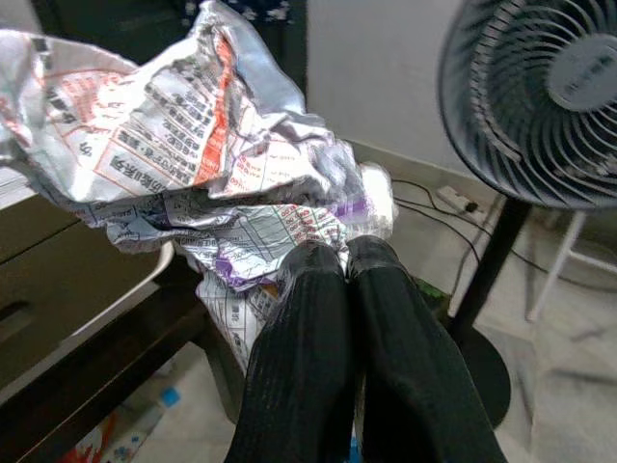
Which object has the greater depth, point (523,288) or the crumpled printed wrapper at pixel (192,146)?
point (523,288)
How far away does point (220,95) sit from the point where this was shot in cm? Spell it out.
eleven centimetres
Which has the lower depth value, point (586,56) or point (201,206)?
point (201,206)
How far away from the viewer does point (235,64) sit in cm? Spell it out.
twelve centimetres
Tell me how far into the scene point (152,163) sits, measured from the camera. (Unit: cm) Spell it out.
nine centimetres
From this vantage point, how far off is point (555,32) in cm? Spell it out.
thirty-five centimetres
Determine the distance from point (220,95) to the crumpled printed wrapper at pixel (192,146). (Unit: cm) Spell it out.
two centimetres
